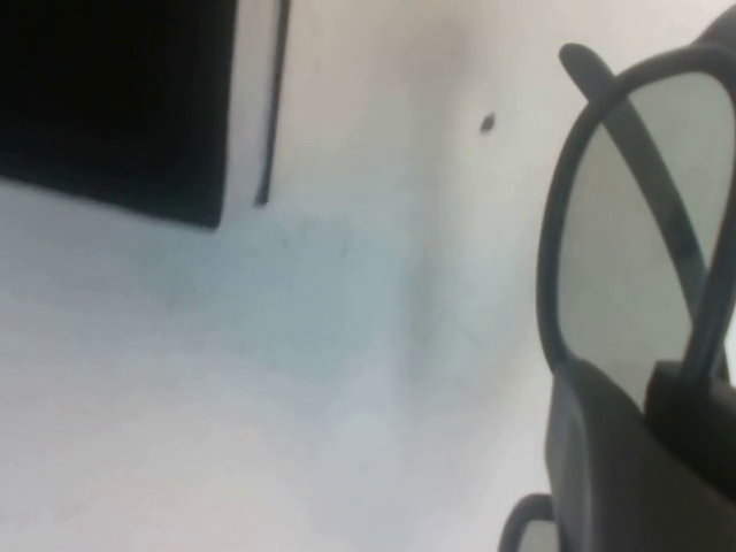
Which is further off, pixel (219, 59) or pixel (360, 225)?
Pixel (360, 225)
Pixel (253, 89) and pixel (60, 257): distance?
Roughly 7.5 cm
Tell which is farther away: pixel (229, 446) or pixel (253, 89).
Pixel (229, 446)
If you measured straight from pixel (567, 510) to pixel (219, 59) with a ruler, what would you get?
Roughly 11.4 cm
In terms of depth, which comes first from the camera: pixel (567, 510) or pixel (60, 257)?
Pixel (567, 510)
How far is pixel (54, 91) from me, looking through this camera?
Roughly 14.8 cm
